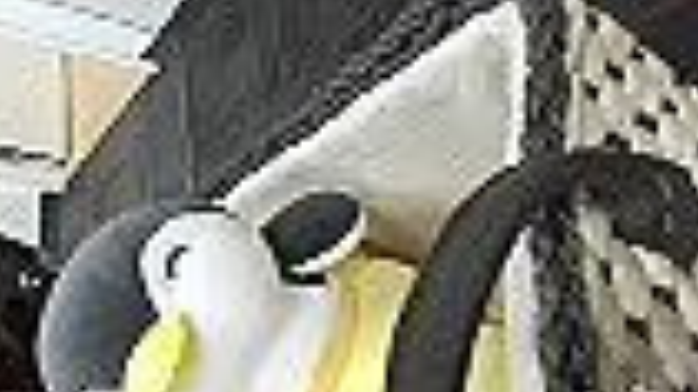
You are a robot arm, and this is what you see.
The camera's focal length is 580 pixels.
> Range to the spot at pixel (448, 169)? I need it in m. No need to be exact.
0.29 m
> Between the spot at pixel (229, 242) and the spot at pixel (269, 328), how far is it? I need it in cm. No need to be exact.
4 cm
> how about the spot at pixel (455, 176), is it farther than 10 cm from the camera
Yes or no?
yes
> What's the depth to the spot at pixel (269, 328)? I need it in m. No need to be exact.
0.24 m
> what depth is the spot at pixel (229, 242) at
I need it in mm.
232 mm
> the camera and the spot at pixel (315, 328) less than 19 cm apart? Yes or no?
no
